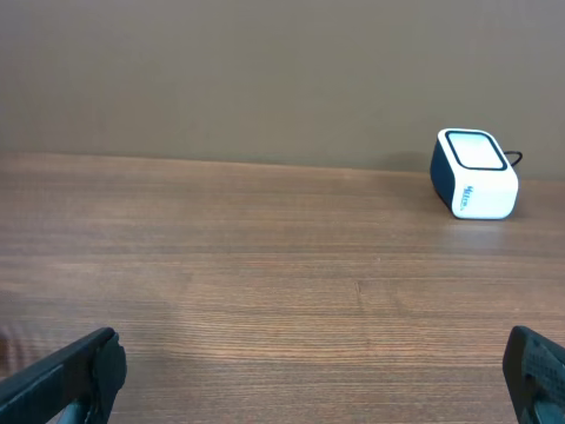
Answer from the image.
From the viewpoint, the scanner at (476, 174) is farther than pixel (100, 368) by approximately 0.381m.
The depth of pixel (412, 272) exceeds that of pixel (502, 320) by 0.059m.
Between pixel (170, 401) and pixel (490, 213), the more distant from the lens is pixel (490, 213).
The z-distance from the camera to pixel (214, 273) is 0.385m.
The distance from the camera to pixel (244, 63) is 0.565m.
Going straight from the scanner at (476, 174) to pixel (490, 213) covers 0.059m.
